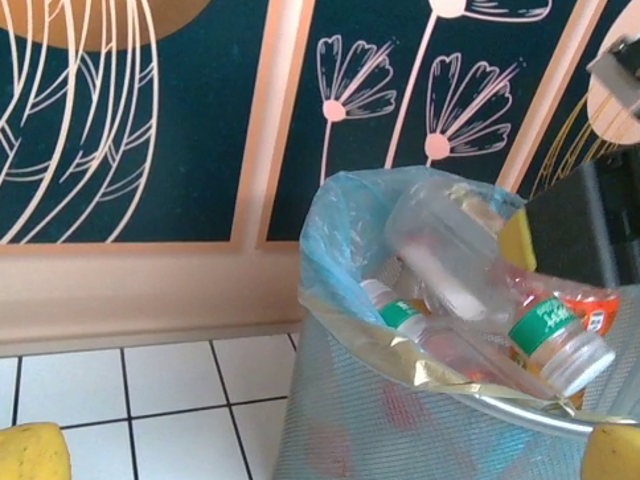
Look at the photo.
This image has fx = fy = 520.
The spot at pixel (413,325) sits 0.35 m from the camera.
The distance separating the spot at pixel (558,288) and the spot at pixel (413,325) is roughly 0.10 m.
From where the picture was taken, the spot at pixel (558,288) is about 0.35 m away.
The spot at pixel (392,165) has a depth from the camera of 0.63 m.
In this photo, of the spot at pixel (122,175) and the spot at pixel (299,376), the one closer to the camera is the spot at pixel (299,376).
A string stretched from the spot at pixel (318,168) to the spot at pixel (299,376) would measure 0.29 m.
The image puts the spot at pixel (33,299) at a depth of 0.55 m.
